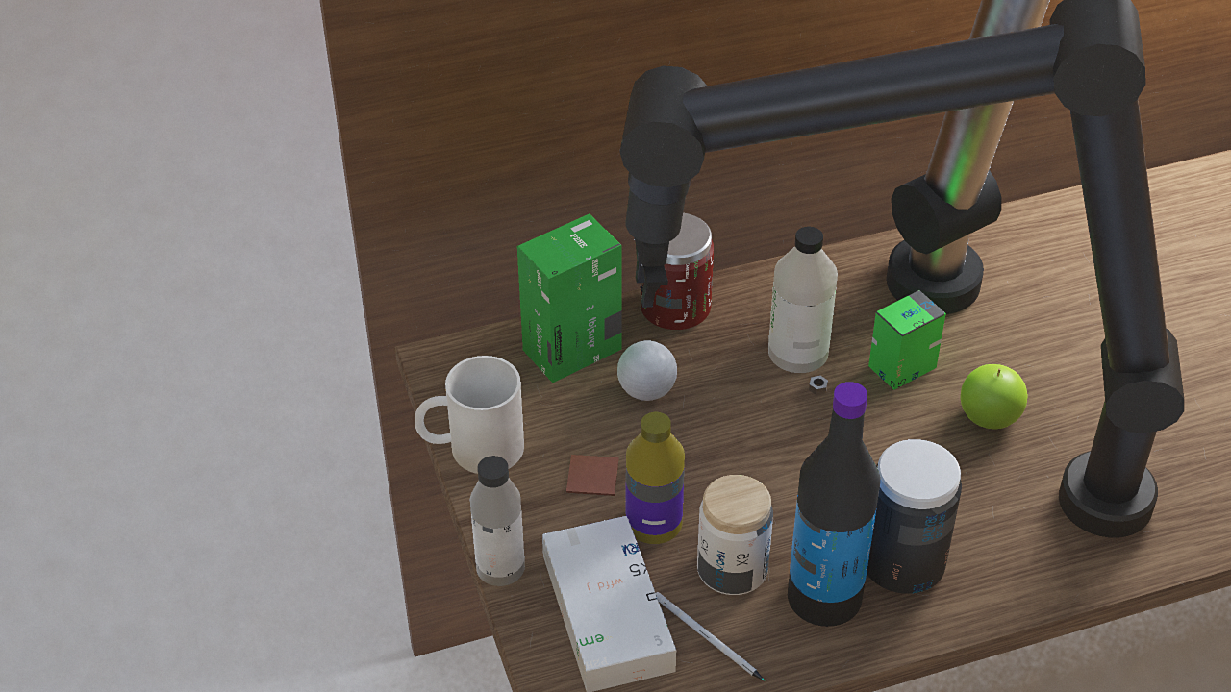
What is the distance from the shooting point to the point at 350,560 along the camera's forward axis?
2891 mm

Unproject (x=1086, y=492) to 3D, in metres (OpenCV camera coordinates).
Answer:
(0.491, 0.153, 1.910)

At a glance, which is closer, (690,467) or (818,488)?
(818,488)

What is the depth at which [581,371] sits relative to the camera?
208.4cm

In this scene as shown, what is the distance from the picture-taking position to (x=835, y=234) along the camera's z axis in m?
2.420

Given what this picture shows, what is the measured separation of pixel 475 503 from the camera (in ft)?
5.896

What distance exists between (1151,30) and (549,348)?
0.919 meters

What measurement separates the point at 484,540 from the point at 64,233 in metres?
1.894

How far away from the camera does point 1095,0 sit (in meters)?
1.531

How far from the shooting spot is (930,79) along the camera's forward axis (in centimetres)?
155.4

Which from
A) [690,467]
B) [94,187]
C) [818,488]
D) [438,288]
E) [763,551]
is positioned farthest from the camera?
[94,187]

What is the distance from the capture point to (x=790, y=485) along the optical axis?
6.443 ft

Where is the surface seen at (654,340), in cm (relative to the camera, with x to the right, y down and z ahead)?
(4.5, -0.6, 211.8)

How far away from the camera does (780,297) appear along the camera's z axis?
2016 millimetres

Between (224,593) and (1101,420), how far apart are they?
1.517m

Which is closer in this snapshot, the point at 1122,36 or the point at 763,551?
the point at 1122,36

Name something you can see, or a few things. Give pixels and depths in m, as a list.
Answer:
- box (608, 604): 1.808 m
- jar (735, 534): 1.793 m

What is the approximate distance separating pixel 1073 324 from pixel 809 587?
1.794 feet
